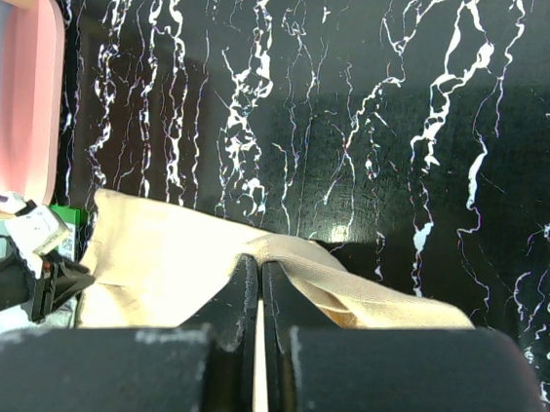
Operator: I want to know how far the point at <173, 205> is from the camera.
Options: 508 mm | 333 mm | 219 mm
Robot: 508 mm
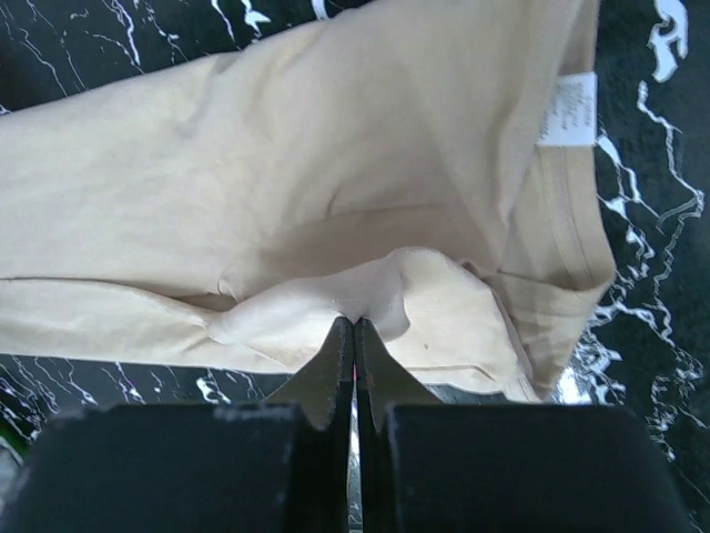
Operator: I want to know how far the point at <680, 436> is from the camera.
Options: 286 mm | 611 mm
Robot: 286 mm
